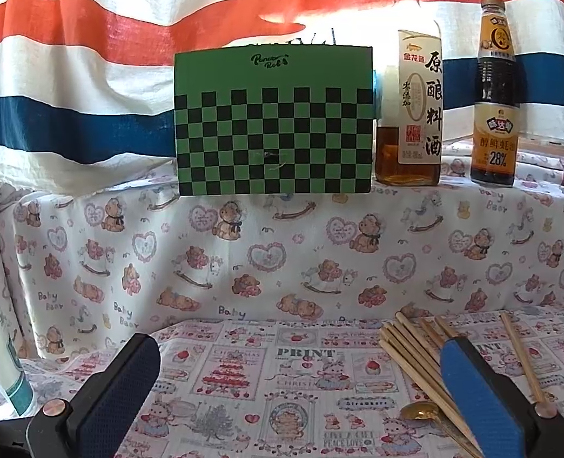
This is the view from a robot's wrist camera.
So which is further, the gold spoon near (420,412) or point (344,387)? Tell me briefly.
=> My answer is point (344,387).
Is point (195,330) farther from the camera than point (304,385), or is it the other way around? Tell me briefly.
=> Probably point (195,330).
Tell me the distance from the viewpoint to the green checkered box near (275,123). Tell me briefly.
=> Its depth is about 26.8cm.
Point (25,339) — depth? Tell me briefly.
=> 37.1cm.
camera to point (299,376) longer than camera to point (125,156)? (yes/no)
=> no
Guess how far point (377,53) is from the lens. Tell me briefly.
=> 30.0cm or so.
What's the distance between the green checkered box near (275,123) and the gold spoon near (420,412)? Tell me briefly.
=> Straight line: 25.5cm.
